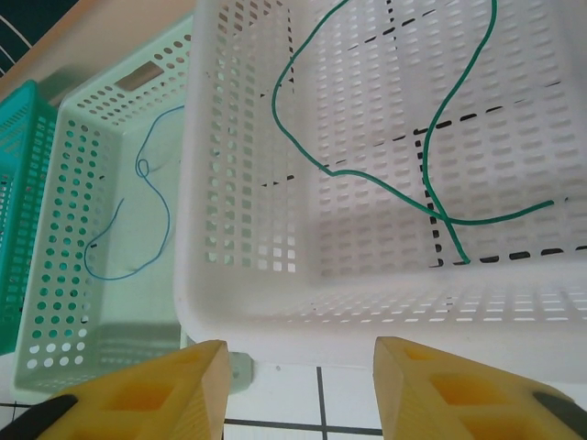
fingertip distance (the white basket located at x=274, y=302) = 14.5 cm
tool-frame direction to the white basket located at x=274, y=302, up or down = down
